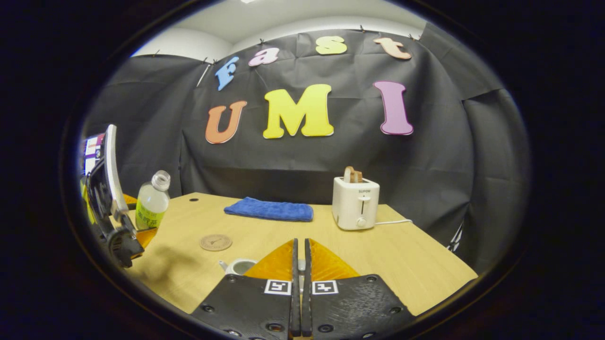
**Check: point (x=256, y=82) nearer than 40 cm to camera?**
no

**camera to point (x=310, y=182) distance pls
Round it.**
74 cm

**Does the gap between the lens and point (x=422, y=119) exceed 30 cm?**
yes

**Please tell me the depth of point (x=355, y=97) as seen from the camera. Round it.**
64 cm

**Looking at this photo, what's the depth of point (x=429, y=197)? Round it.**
56 cm

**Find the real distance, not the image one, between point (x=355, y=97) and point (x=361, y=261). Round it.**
76 cm

